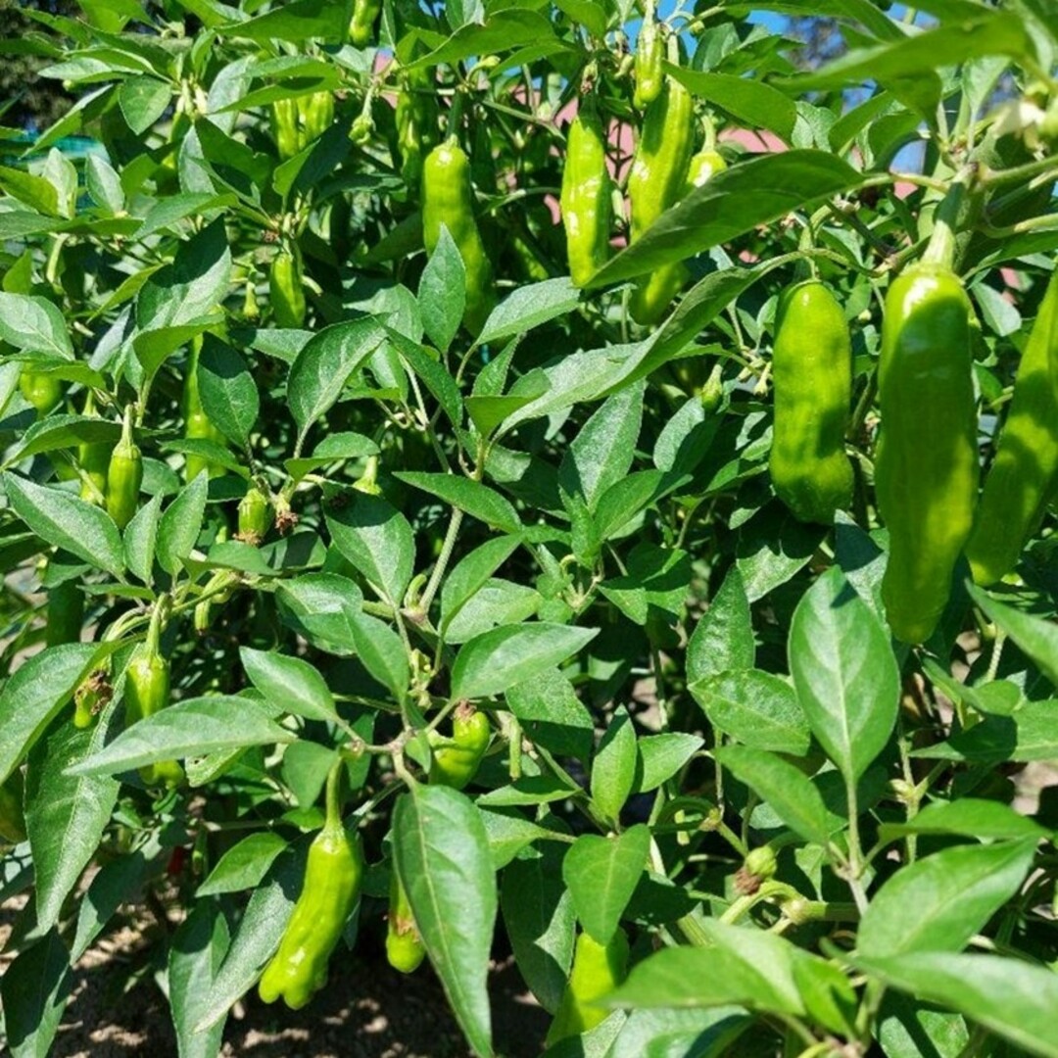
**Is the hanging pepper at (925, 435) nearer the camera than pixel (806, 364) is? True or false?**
true

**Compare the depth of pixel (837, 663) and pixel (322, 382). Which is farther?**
pixel (322, 382)

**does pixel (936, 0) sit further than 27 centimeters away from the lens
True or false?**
true

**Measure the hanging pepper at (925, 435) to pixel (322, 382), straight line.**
~22.8 centimeters

